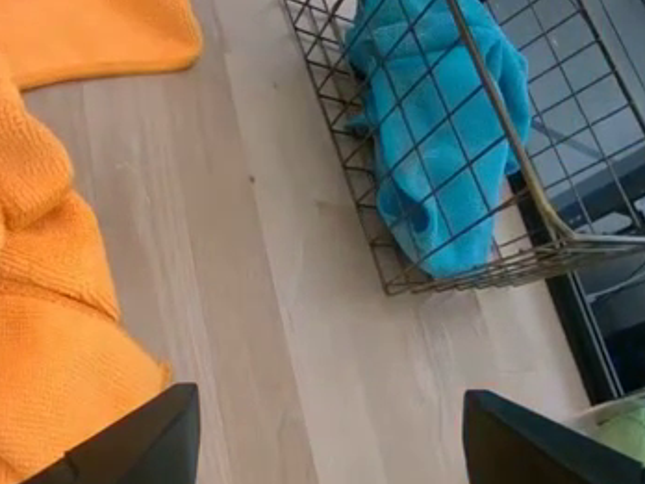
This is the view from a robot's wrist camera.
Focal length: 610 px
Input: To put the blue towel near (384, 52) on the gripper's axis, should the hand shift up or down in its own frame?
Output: up
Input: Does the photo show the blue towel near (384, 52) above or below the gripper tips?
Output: above
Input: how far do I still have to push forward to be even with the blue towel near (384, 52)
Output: 29.8 cm
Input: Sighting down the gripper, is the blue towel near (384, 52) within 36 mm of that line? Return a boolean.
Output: false
